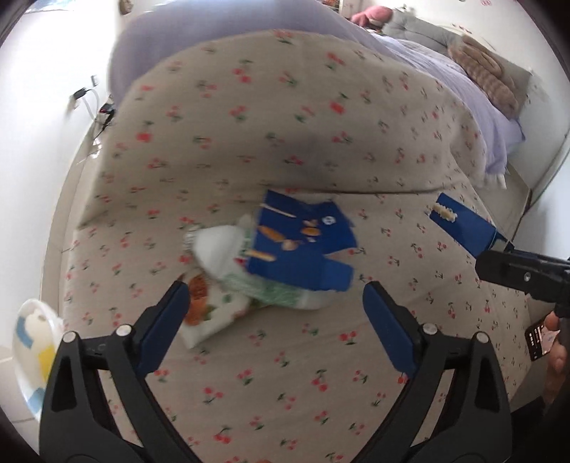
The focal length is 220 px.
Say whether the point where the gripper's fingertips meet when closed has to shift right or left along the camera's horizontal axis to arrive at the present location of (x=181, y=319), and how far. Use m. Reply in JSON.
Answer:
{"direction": "left", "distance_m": 0.046}

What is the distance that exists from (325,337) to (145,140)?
0.208 meters

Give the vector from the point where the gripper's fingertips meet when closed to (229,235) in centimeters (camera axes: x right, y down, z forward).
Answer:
(-3.2, -2.7, 2.2)

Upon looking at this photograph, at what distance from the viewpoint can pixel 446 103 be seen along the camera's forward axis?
18.4 centimetres

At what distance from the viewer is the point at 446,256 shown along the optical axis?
19.3 cm

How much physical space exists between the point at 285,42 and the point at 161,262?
0.684 ft

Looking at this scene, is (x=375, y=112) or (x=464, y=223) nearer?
(x=464, y=223)

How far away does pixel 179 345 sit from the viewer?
0.457ft

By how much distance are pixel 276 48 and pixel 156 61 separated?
102 millimetres

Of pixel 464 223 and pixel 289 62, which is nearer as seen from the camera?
pixel 464 223

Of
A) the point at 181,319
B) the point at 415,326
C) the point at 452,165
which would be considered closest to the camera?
the point at 415,326

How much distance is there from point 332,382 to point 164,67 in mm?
277

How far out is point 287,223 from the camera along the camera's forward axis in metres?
0.155

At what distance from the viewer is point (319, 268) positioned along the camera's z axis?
0.132 meters

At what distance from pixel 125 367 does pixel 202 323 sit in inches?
3.87

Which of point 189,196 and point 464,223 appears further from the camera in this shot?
point 189,196

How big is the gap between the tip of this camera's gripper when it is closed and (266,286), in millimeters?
17

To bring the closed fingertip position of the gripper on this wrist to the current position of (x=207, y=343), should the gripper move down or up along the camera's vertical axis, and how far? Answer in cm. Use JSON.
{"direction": "down", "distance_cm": 5.6}

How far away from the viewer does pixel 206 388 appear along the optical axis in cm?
12.2

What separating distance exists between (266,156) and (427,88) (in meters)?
0.193

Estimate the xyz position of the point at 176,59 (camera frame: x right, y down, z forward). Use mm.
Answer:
(-77, -127, 121)

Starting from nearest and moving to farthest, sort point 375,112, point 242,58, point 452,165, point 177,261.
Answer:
point 242,58
point 375,112
point 177,261
point 452,165

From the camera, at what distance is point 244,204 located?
21.7 centimetres

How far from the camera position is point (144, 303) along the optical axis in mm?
154

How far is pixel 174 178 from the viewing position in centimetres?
18.1

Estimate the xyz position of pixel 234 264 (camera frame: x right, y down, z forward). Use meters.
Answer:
(-0.028, 0.027, 0.146)

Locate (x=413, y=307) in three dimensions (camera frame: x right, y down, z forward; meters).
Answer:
(0.127, 0.078, 0.163)
